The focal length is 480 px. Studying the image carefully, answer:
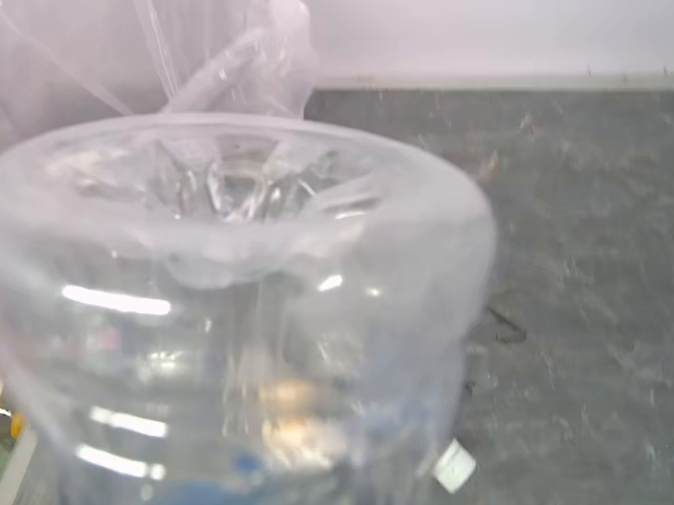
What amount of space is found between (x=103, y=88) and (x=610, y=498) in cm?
54.4

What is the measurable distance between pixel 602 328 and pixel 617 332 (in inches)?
0.45

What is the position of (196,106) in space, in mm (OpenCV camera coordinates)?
(-77, -75, 249)

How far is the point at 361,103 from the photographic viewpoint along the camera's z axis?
25.09 inches

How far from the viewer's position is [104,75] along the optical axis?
1.430ft

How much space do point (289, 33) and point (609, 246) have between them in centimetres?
40.4

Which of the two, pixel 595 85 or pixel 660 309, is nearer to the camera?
pixel 660 309

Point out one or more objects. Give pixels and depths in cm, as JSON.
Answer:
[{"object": "bin", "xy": [108, 51], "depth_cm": 42.3}]

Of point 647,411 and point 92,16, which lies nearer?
point 92,16

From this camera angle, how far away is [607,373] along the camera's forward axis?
1.589 ft

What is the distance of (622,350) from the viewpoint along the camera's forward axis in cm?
49.4

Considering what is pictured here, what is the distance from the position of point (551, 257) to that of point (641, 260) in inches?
2.95

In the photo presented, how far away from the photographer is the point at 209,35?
16.19 inches

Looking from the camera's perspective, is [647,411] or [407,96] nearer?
[647,411]

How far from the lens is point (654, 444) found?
1.505 ft

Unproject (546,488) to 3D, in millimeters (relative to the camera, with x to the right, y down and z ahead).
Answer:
(153, 170, 439)

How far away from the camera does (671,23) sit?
0.622 meters

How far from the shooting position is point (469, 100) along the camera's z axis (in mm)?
638
